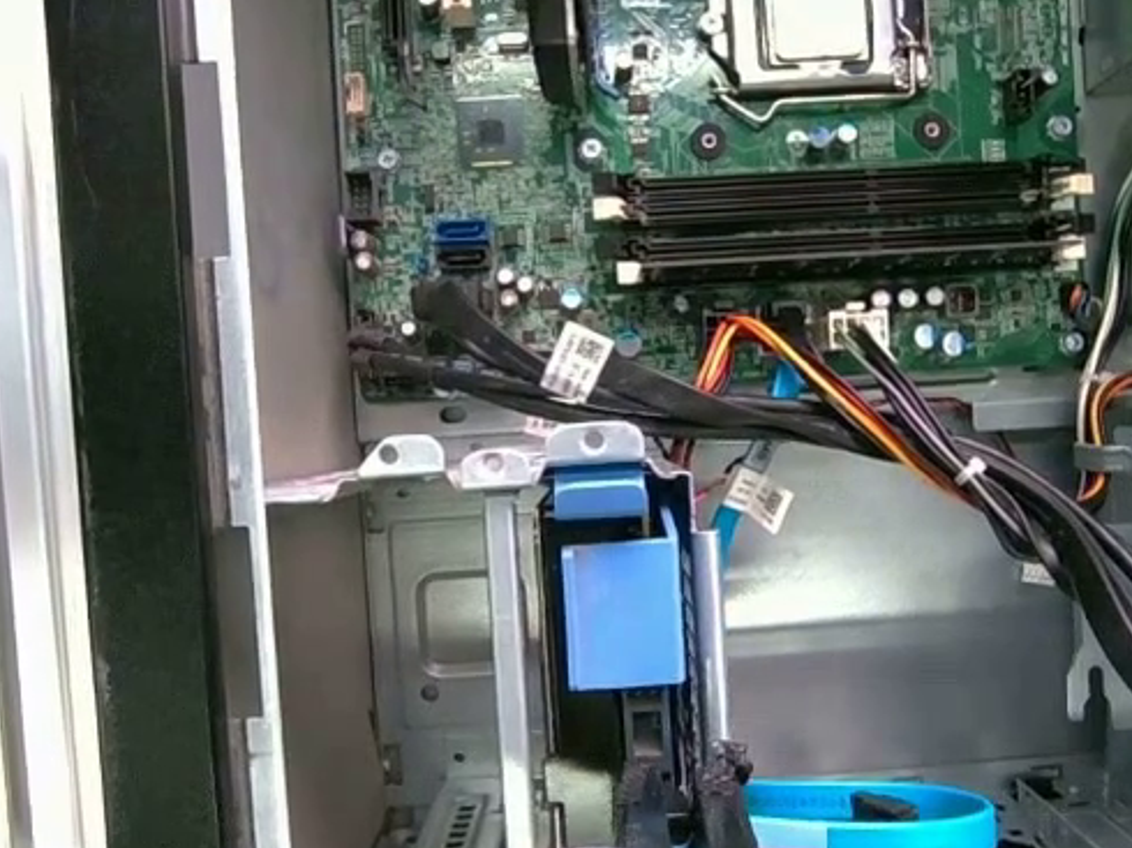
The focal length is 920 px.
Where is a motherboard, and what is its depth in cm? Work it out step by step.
Pixel: (648, 109)
Opposite edges: (343, 128), (1077, 128)
Apparent size = 1077 - 343 = 734 px
Real size: about 24.2 cm
Depth = focal length * real size / apparent size = 920 * 24.2 / 734 = 30.3 cm
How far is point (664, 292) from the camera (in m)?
0.299
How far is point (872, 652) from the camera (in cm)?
32.3
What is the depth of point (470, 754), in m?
0.315
